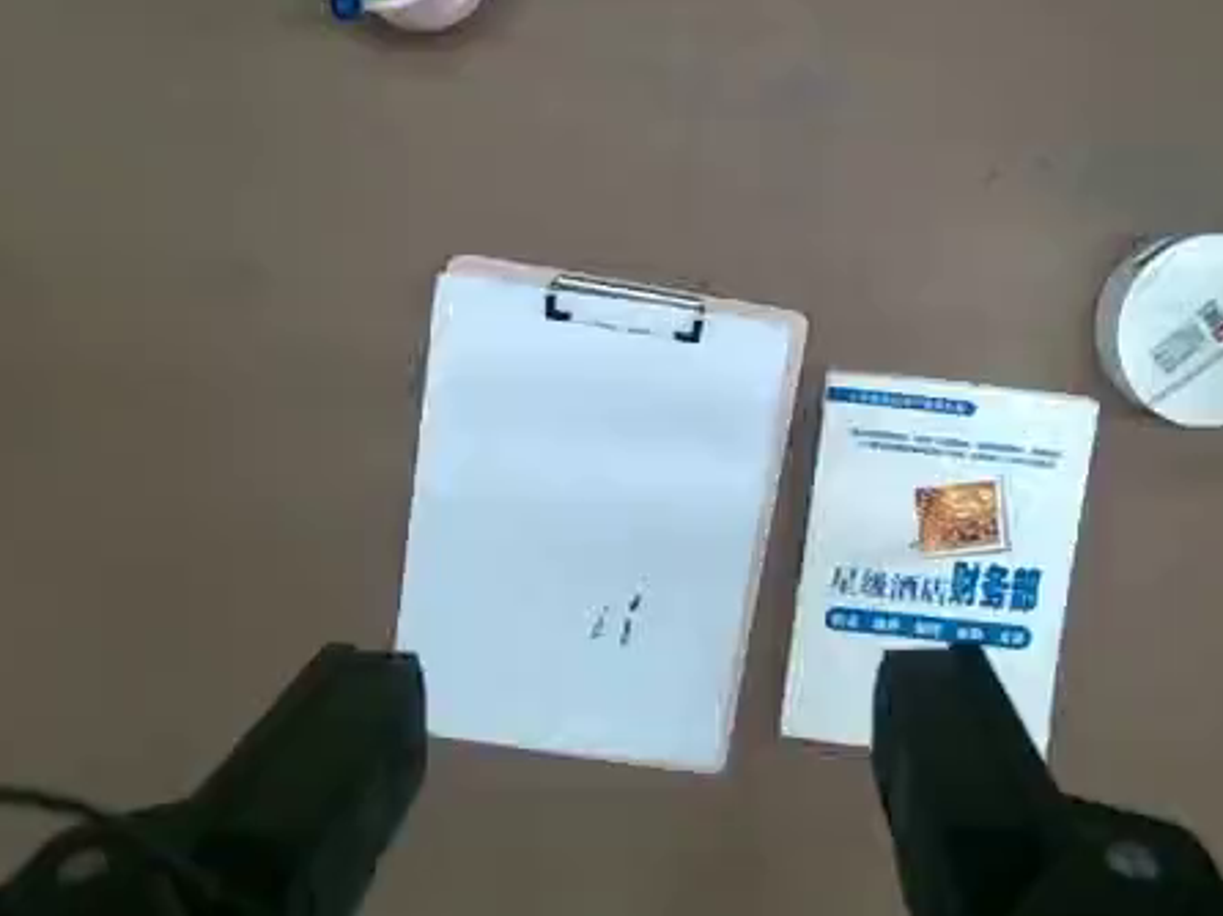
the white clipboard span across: 9 inches
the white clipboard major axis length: 12 inches
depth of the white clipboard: 26 inches
